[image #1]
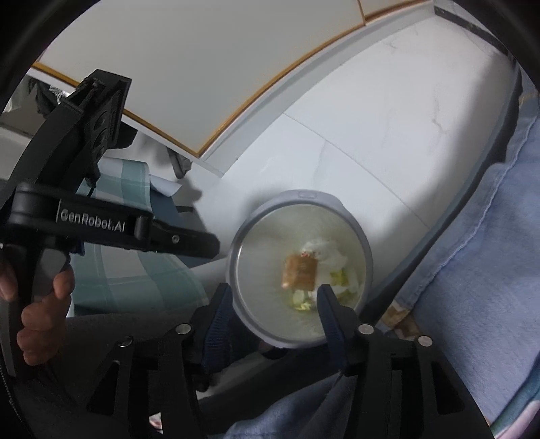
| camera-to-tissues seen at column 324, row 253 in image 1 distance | 384 millimeters |
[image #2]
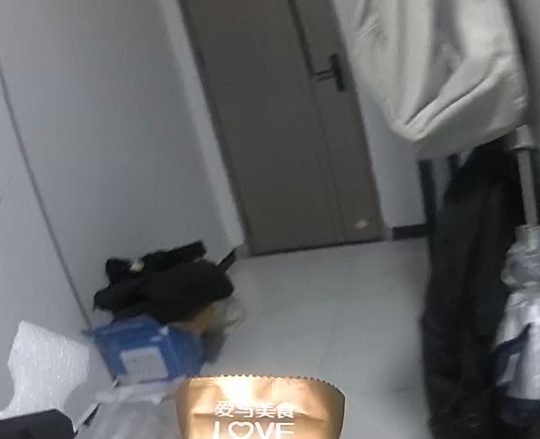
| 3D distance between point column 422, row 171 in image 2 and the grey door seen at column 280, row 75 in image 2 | 1746 millimeters |
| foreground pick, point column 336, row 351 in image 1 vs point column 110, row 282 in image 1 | point column 336, row 351 in image 1 |
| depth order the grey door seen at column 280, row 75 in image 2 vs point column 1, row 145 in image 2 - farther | the grey door seen at column 280, row 75 in image 2 |
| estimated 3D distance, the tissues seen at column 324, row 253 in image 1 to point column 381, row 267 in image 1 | 165 millimeters |
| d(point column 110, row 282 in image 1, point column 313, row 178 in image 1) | 511 millimeters |
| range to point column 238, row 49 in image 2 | 2598 millimeters |
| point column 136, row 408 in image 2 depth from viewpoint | 1256 millimeters |
